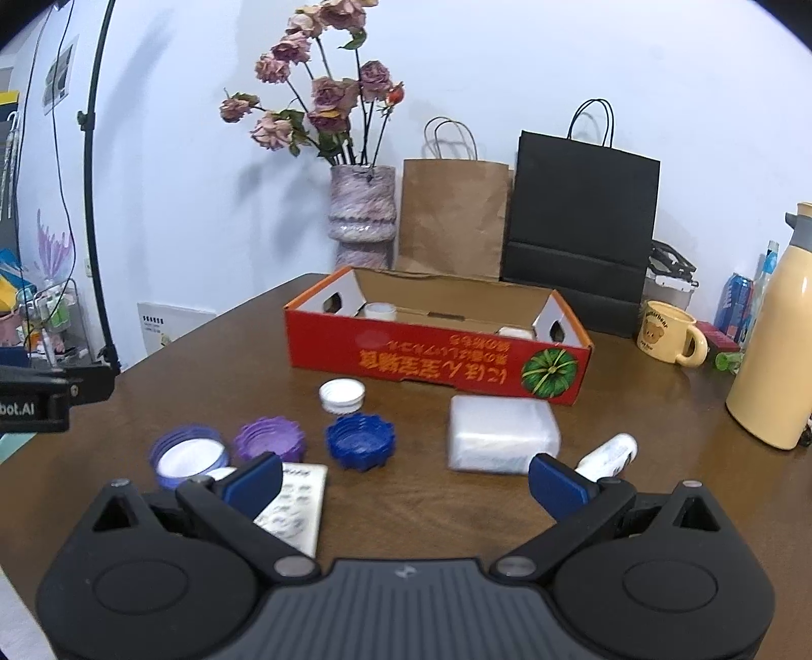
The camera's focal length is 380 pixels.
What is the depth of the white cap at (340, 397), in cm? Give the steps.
True size ≈ 4.2 cm
Edges: (318, 397), (364, 397)
Apparent size = 364 − 318 = 46 px
Distance from the camera = focal length × true size ÷ apparent size = 380 × 4.2 ÷ 46 = 34.7 cm
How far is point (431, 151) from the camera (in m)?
0.653
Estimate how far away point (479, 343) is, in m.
0.362
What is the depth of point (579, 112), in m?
0.532
